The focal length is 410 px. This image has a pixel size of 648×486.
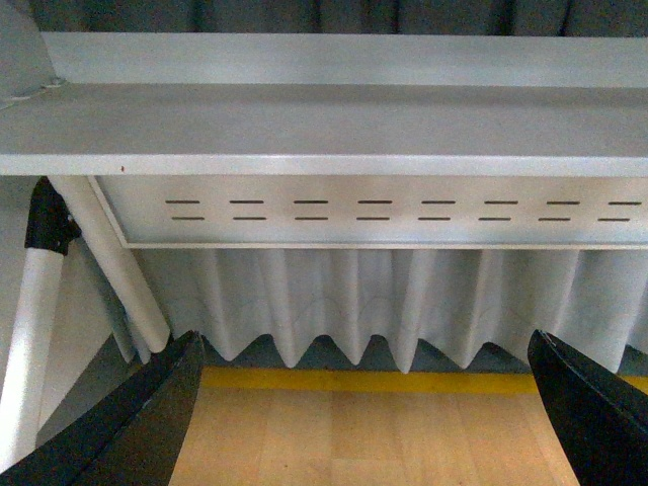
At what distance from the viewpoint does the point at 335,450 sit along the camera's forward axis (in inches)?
26.85

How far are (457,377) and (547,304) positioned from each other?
248 mm

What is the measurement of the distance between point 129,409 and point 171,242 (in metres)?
0.544

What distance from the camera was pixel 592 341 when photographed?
27.98 inches

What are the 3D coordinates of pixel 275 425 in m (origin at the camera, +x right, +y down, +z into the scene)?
(-0.085, 0.316, 0.720)

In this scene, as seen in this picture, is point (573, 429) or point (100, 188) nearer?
point (573, 429)

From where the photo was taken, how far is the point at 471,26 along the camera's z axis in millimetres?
482

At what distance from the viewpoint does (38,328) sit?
1.560ft

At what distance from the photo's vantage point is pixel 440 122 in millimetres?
431

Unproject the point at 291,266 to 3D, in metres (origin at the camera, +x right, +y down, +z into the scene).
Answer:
(-0.054, 0.030, 0.680)

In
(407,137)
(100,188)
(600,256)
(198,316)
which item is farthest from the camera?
(198,316)

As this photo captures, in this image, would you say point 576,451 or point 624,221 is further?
point 624,221

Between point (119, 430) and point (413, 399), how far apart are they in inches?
30.49

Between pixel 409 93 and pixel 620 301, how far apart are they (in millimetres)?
511

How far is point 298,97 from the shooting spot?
1.528 ft

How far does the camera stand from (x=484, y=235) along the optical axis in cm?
57.8

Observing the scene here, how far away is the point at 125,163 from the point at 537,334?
382 mm

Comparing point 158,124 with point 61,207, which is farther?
point 61,207

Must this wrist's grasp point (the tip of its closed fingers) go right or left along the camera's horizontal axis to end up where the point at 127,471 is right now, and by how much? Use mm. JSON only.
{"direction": "left", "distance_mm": 43}

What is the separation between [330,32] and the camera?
479 mm

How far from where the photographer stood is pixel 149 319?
2.164 feet

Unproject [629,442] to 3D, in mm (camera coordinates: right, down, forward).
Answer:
(53, 33, 69)

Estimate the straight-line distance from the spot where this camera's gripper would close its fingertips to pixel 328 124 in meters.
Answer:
0.358

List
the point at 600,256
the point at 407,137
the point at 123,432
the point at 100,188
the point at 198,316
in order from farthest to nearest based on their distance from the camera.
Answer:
the point at 198,316, the point at 600,256, the point at 100,188, the point at 407,137, the point at 123,432

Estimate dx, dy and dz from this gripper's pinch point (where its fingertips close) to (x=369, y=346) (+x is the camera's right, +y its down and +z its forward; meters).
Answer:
(0.081, 0.172, 0.697)

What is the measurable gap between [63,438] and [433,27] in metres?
0.539

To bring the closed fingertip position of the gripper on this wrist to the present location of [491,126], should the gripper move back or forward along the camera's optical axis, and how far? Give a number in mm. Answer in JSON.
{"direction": "forward", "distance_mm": 324}
